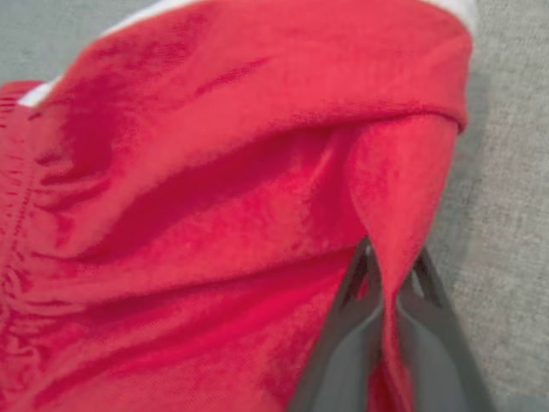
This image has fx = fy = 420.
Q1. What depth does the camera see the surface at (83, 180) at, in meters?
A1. Approximately 0.141 m

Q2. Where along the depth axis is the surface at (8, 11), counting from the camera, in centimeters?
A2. Approximately 32.2 cm

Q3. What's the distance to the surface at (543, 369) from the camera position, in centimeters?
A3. Approximately 8.8 cm

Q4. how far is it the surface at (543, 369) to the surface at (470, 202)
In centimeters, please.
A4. Approximately 4.8 cm

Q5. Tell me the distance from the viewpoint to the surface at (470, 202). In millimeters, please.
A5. Approximately 112 mm

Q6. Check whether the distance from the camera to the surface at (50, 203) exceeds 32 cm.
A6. No

